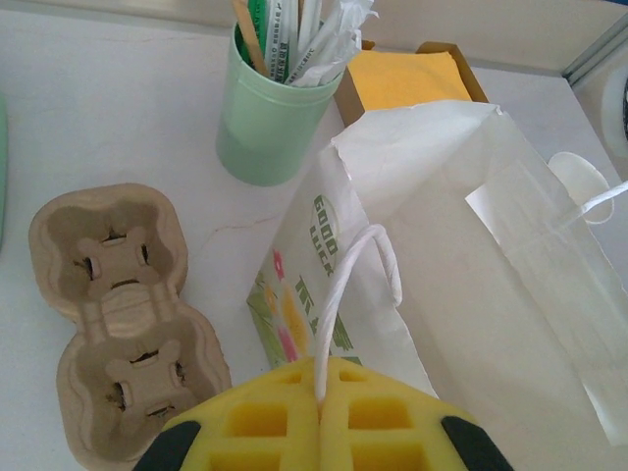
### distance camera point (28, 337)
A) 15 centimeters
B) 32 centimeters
B

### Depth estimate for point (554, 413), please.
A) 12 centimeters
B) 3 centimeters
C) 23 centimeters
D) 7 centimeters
C

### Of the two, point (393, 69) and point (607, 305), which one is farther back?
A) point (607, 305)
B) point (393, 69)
B

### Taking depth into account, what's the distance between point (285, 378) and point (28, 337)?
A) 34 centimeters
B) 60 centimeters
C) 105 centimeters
A

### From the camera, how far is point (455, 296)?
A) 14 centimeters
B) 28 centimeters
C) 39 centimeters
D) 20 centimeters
B

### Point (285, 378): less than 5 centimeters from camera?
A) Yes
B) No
B

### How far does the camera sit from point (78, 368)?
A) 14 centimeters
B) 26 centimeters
B

